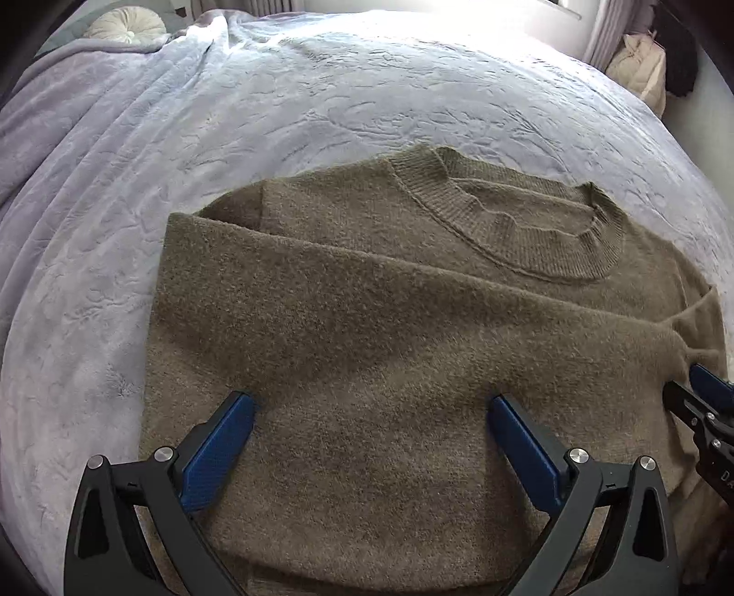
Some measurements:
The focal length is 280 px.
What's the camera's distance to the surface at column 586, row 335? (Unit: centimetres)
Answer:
Roughly 9.7cm.
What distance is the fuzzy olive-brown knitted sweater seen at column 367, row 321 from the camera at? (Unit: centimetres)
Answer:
I'd say 10.3cm.
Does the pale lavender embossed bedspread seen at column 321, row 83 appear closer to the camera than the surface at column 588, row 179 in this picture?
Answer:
No.
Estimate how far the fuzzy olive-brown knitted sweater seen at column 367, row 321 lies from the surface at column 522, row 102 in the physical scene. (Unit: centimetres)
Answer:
I get 30.5cm.
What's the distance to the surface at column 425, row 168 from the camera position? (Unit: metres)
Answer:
I'd estimate 0.138m.
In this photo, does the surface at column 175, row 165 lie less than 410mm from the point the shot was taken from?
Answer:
Yes.
